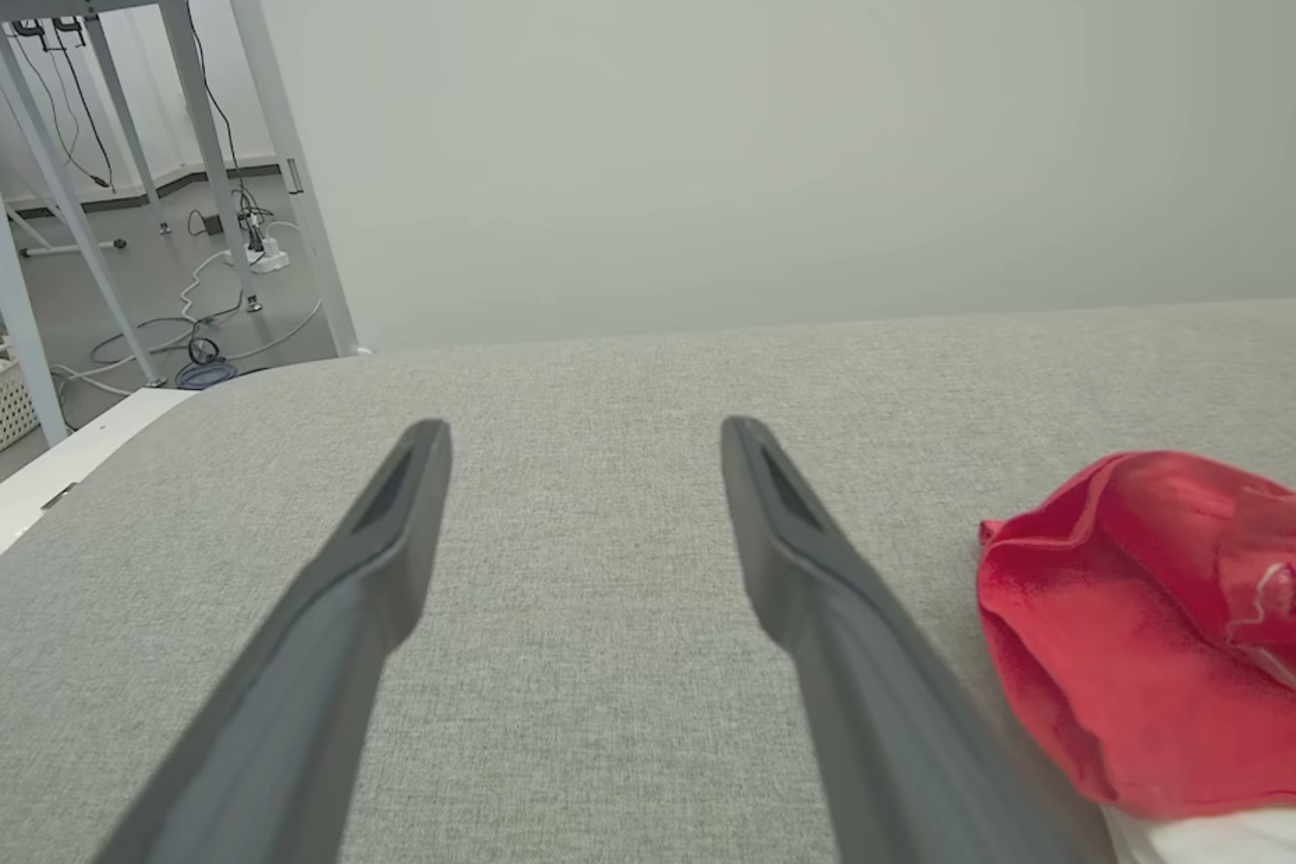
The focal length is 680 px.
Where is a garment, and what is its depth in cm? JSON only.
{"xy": [1217, 606], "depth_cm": 18.3}
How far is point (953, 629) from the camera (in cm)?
23.2
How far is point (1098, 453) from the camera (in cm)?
29.7
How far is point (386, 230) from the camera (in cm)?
71.4
